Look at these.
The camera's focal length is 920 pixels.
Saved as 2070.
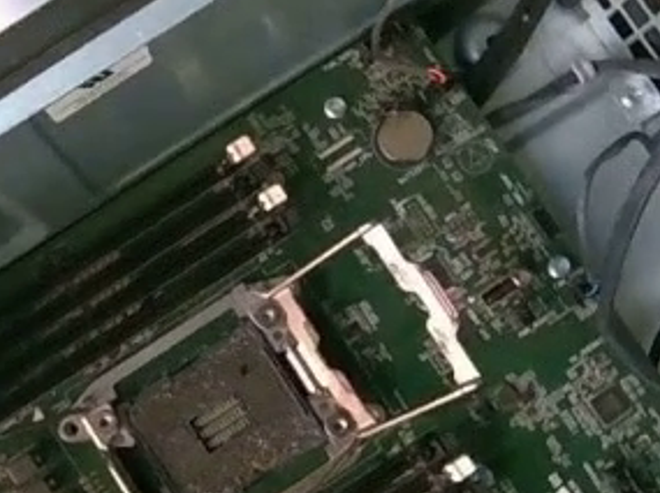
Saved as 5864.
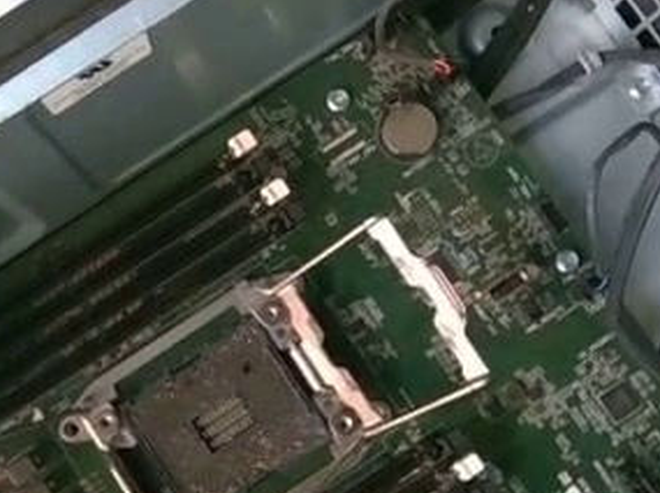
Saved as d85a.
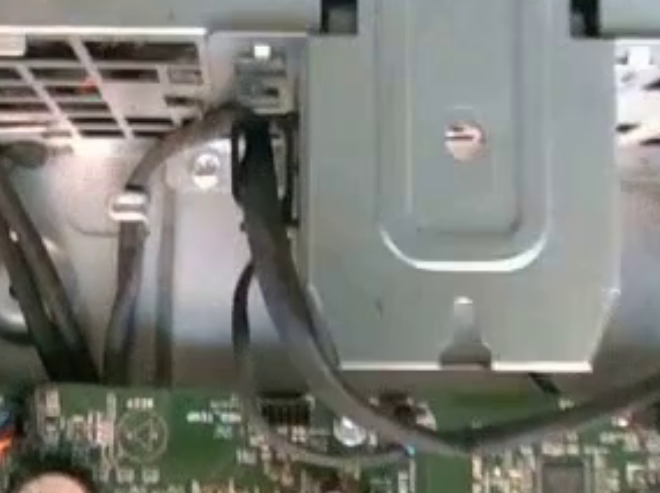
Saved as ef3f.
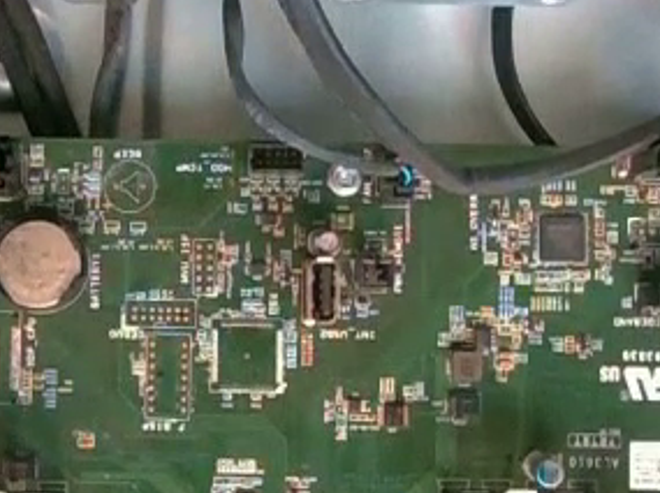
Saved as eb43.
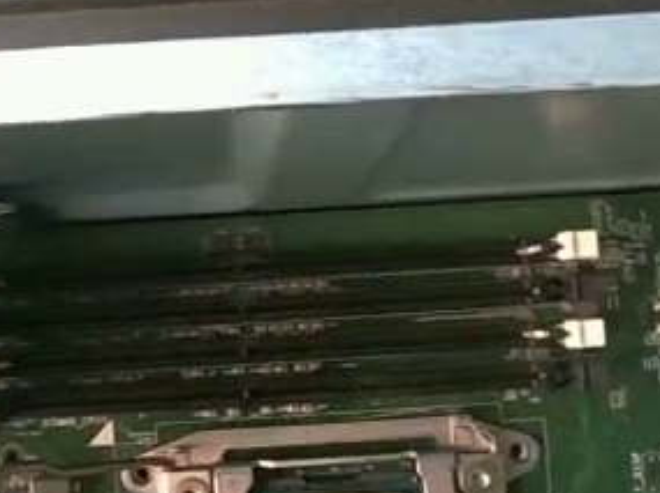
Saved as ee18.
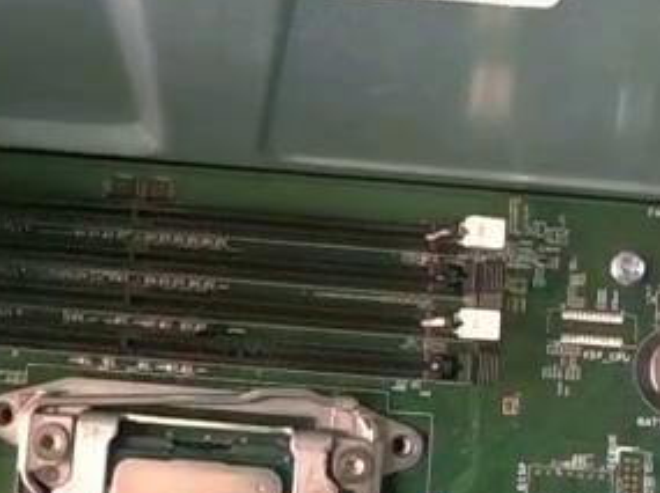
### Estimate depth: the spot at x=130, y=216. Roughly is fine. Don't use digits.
Twenty-two centimetres

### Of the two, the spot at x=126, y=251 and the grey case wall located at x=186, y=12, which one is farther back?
The spot at x=126, y=251

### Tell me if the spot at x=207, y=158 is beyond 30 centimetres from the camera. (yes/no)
No

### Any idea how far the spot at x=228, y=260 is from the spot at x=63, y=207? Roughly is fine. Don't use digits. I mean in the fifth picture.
Four centimetres

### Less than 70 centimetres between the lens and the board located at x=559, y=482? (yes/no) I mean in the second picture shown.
Yes

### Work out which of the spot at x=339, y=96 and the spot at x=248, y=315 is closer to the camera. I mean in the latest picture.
The spot at x=339, y=96

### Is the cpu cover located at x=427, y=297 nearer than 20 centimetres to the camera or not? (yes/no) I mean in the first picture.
No

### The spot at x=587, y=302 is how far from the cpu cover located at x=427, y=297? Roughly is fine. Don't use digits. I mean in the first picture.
Six centimetres

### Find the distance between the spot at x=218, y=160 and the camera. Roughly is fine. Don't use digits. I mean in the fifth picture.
Eighteen centimetres

